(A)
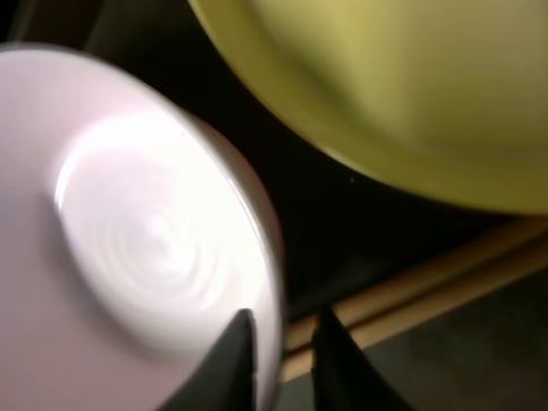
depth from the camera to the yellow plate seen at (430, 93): 103 millimetres.
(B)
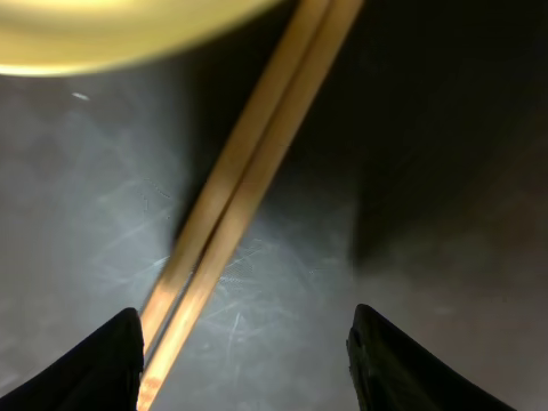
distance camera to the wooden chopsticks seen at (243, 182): 104 millimetres.
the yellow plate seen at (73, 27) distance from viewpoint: 87 millimetres.
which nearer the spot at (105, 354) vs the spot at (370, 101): The spot at (105, 354).
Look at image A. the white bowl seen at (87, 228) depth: 142 millimetres.
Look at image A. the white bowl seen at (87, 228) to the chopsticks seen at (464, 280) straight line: 134 millimetres.
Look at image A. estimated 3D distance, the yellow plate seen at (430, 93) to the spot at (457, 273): 55 millimetres.
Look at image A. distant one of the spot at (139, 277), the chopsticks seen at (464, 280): The spot at (139, 277).
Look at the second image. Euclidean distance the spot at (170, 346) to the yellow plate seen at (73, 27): 101 millimetres.
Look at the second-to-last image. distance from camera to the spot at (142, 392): 132 millimetres.
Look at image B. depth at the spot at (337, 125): 100 millimetres.
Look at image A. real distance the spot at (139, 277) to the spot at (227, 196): 51 millimetres.
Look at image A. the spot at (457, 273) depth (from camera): 113 millimetres.
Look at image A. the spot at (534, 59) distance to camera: 96 millimetres.
